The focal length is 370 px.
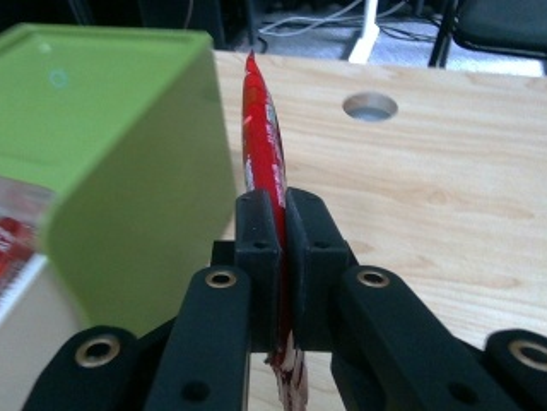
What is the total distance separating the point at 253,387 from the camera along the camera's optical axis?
0.637ft

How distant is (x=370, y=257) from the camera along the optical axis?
24.7 centimetres

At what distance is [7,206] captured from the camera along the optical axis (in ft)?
0.68

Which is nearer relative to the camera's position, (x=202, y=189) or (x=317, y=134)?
(x=202, y=189)

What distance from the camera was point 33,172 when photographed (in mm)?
121

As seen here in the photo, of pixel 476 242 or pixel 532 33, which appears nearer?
pixel 476 242

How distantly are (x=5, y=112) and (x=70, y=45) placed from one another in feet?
0.23

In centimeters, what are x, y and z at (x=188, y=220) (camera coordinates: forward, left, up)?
(20.3, 4.7, -0.8)

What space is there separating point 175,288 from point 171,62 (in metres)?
0.12

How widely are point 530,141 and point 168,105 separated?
291mm

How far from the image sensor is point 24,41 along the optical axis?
0.21 metres

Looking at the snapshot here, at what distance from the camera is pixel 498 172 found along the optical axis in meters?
0.29

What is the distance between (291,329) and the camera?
86 millimetres

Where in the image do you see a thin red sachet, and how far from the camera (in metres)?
(264,146), 0.123 metres

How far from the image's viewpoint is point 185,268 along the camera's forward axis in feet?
0.69

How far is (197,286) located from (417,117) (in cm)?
32.3

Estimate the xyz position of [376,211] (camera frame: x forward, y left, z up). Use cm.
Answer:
(27.3, -7.3, -0.4)

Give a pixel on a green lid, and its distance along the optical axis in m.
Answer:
(38, 110), 0.158 m

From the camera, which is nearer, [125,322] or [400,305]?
[400,305]
